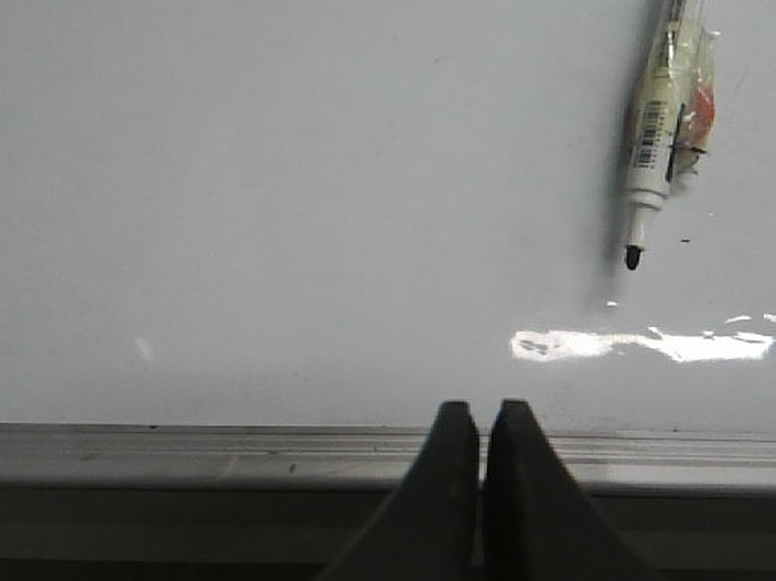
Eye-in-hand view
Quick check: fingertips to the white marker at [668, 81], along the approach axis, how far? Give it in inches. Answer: 6.2 inches.
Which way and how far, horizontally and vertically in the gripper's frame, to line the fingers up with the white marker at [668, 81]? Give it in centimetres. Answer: 6.5 centimetres to the right, 3.4 centimetres up.
